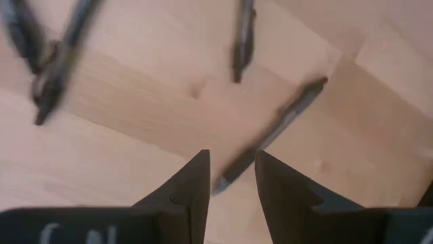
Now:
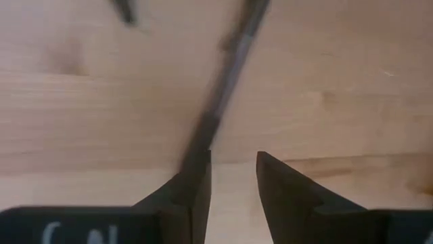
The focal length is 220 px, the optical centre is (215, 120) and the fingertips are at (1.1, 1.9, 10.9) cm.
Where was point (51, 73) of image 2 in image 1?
[183, 92]
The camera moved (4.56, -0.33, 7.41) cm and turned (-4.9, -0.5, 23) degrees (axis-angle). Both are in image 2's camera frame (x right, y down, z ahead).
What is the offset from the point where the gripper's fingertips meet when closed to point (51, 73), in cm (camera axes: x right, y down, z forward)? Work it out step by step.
Same point in image 1: (183, 92)
Lens distortion: small
Corrected for the turn = (183, 92) rotated by (4.9, 0.5, -23) degrees = (172, 88)
Disparity in x = 172 − 51 = 121 px
Pixels from centre = 172 − 215 = -43 px
Depth = (focal length × move right − pixels from centre × move ahead) / disparity = (220 × 4.56 − (-43) × 7.41) / 121 = (1003.2 − (-318.63)) / 121 = 1321.83 / 121 = 10.9 cm
Right of the camera = (x − centre x) × depth / focal length = (51 − 215) × 10.9 / 220 = -8.1 cm
Down from the camera = (y − centre y) × depth / focal length = (73 − 120) × 10.9 / 220 = -2.3 cm
Offset = (right, down, depth) − fingertips = (-8.1, -2.3, 10.9) − (1.1, 1.9, 10.9) = (-9.2, -4.2, 0.0) cm
If I closed now, would that point be between the fingertips? no
